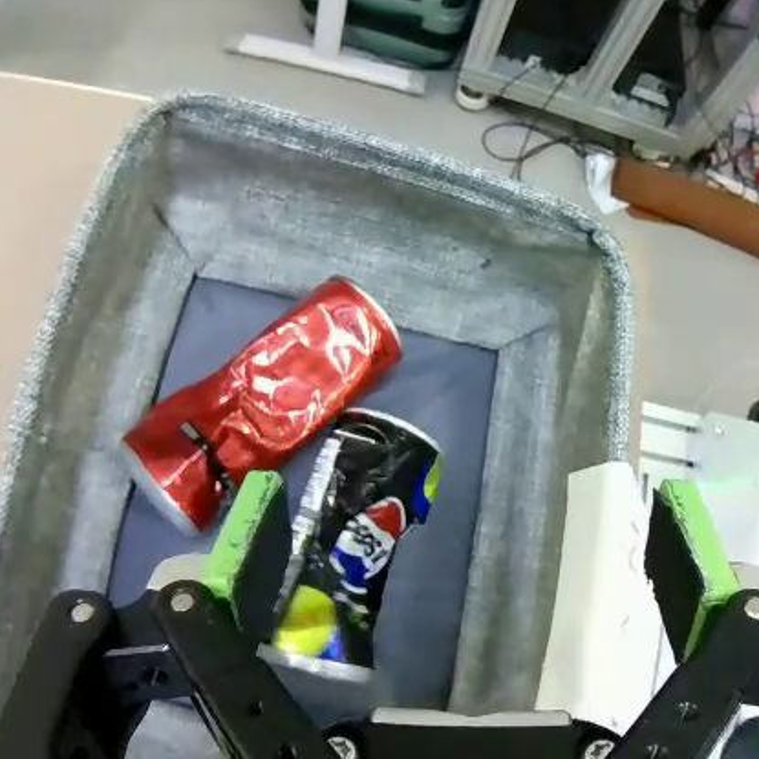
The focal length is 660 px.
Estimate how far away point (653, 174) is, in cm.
153.4
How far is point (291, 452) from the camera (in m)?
0.27
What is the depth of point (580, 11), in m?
1.38
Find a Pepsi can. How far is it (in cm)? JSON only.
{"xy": [357, 531], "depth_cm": 25.9}
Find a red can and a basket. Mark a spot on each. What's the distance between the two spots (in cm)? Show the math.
Red can: at (266, 397), depth ≈ 26.6 cm
Basket: at (59, 414), depth ≈ 22.8 cm
Offset across the image ≈ 7.6 cm
Depth offset = 26.6 - 22.8 = 3.8 cm
Straight-line distance = √(offset across the image² + depth offset²) = √(7.6² + 3.8²) = 8.5 cm
